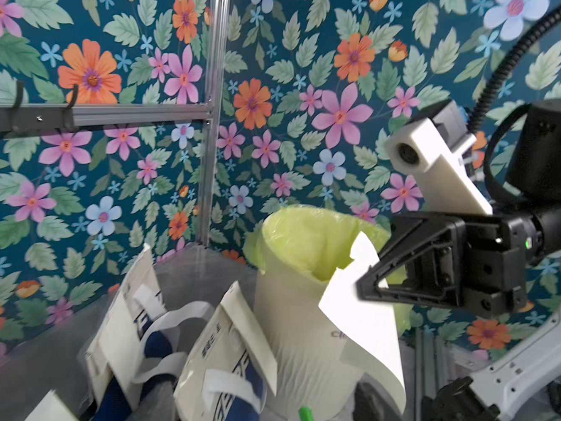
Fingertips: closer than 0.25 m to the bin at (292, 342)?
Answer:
Nope
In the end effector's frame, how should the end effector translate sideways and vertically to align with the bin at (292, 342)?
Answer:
0.039 m to the right and 0.250 m down
